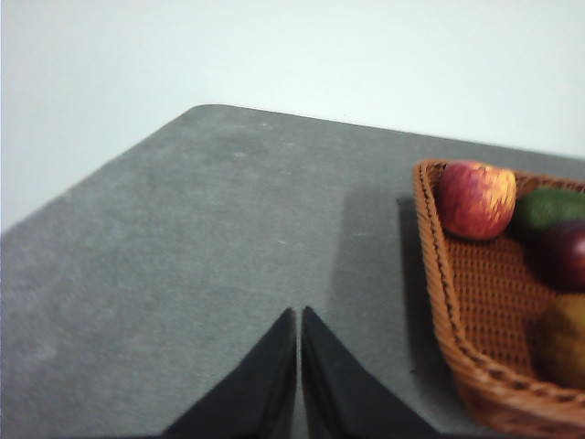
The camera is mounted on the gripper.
Question: In the tool frame, what's the up-or-down component of the offset to the golden oval fruit at pixel (561, 341) from the tool axis? Use a full sentence.
Answer: On the wrist cam picture, the golden oval fruit at pixel (561, 341) is away from where the fingers aim, vertically, by 83 millimetres down.

Question: How far in front of the end effector tip, along its axis, is the golden oval fruit at pixel (561, 341)? Use a full sentence.
Answer: The remaining forward travel before the fingers are even with the golden oval fruit at pixel (561, 341) is 101 millimetres.

Question: Do I correct left or right to get aligned with the golden oval fruit at pixel (561, 341)? Use a full sentence.
Answer: From the hand's current position, the golden oval fruit at pixel (561, 341) is to the right.

